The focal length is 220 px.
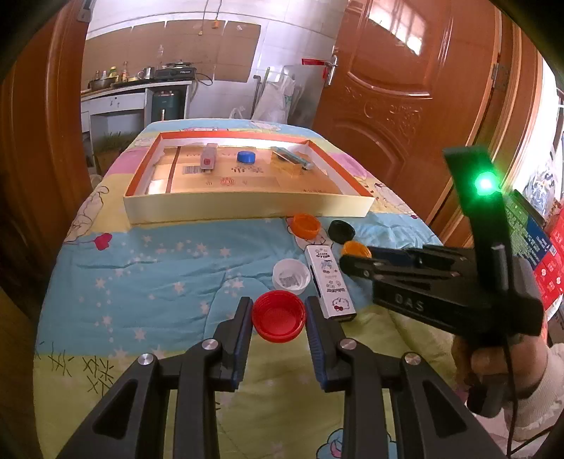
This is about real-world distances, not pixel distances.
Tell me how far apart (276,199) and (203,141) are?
0.774ft

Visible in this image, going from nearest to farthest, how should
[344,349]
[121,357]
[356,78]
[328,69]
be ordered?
[344,349]
[121,357]
[356,78]
[328,69]

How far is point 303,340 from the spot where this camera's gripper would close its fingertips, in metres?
0.039

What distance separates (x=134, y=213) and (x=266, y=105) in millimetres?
1517

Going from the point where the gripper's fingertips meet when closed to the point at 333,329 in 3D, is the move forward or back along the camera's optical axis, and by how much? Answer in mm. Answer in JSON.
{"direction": "back", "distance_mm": 40}

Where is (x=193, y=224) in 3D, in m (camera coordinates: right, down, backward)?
(-0.087, -0.023, -0.204)

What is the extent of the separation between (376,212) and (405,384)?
29.5 centimetres

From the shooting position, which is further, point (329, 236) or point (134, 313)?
point (329, 236)

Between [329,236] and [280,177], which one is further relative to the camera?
[280,177]

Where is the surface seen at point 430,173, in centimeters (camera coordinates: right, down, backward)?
(46.4, -22.5, -52.3)

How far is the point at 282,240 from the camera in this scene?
0.215 metres

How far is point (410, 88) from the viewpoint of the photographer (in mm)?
489

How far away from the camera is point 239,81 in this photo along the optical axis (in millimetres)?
1580

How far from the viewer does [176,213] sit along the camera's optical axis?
0.638ft

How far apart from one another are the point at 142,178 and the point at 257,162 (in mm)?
188

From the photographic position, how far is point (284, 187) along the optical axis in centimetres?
29.3

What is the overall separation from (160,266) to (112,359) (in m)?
0.087

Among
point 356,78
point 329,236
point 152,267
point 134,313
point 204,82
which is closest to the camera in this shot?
point 134,313

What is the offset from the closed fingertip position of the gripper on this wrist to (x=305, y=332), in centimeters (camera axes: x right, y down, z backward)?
(1.8, 2.8, -1.9)

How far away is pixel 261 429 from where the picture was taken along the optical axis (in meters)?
0.093

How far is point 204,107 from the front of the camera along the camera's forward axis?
1.608 meters

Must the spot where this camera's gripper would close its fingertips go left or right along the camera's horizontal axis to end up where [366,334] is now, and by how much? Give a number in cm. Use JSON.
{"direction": "right", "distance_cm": 7.0}

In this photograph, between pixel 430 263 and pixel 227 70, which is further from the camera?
pixel 227 70

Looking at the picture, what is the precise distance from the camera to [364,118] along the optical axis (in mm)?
729

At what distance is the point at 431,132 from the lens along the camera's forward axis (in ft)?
1.571

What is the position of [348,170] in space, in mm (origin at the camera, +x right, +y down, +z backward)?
(145, -162, -424)

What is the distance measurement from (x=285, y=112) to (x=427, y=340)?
155.3cm
